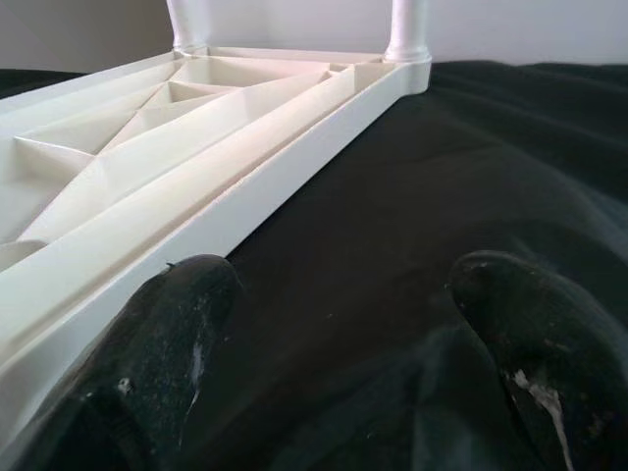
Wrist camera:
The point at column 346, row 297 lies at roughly 159 millimeters from the camera.
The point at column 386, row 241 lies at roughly 189 millimeters from the camera.
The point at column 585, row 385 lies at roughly 60 millimeters from the camera.
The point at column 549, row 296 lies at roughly 71 millimeters from the camera.
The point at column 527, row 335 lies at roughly 71 millimeters from the camera.
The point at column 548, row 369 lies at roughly 66 millimeters from the camera.
